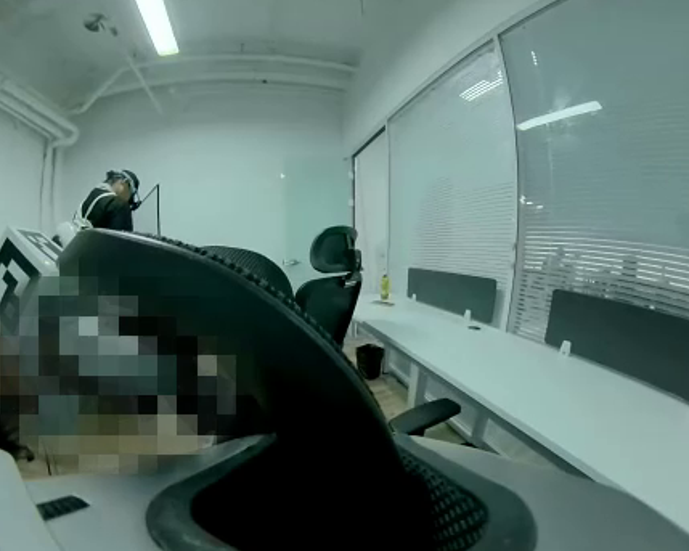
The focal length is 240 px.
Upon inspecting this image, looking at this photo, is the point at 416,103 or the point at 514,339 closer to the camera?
the point at 514,339

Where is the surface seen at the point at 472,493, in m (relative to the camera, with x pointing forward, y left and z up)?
(0.055, -0.043, -0.069)

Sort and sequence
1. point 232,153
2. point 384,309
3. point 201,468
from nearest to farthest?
point 201,468
point 384,309
point 232,153

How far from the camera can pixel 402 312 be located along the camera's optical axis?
149.4 cm

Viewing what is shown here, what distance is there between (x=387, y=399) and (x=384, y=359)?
1.573 ft

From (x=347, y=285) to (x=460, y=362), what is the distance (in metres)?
0.535

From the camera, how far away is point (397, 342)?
0.981 meters

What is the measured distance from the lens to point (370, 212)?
2676mm

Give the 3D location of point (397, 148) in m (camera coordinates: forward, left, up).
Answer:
(2.072, -0.467, 1.134)

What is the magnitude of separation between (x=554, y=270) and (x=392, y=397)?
1.457 m

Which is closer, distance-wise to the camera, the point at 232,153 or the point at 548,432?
the point at 548,432

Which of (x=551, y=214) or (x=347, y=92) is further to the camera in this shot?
(x=347, y=92)

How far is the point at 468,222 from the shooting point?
1382 millimetres

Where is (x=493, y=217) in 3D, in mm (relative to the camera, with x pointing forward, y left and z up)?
(1202, -795, 328)

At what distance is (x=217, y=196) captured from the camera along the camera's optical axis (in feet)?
9.095

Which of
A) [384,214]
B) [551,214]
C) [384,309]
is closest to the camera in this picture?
[551,214]

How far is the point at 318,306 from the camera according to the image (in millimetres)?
917

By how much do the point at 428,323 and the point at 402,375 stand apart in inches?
39.77

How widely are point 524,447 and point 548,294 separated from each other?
2.713 feet

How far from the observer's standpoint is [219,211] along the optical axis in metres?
2.787

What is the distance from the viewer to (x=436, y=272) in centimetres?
160.9

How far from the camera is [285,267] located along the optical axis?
302.3cm

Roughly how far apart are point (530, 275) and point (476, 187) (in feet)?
1.984
